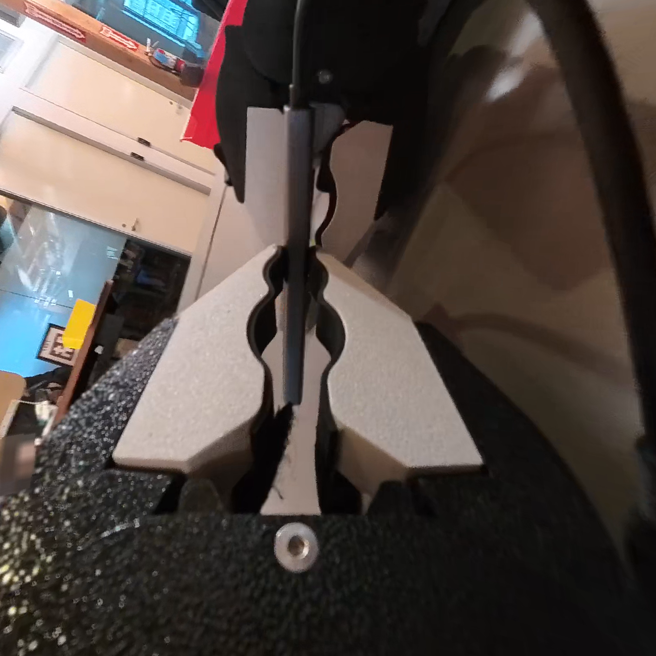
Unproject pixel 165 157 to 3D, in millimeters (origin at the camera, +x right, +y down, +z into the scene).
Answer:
(-2031, -2116, 4204)

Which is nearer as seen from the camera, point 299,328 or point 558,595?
point 558,595

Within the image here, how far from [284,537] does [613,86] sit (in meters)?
0.07

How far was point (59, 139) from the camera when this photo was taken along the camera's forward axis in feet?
11.76

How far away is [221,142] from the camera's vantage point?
0.15 meters

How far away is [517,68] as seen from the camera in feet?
0.48

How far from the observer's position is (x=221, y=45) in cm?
30.0

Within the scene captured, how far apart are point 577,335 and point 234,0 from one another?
41.9 centimetres

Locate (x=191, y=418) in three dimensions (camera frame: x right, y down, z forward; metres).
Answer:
(-0.027, 0.016, 0.071)

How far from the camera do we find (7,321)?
3137 mm

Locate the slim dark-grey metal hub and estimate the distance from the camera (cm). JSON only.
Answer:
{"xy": [298, 251], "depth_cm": 12.8}

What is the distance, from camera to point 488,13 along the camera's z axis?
0.551ft

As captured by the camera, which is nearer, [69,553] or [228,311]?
[69,553]

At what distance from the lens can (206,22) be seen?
4074 mm

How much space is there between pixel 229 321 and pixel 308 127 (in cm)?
6.5

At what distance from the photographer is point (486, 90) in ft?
0.51

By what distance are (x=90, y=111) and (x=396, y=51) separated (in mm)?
5183

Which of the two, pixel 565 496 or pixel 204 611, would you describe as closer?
pixel 204 611
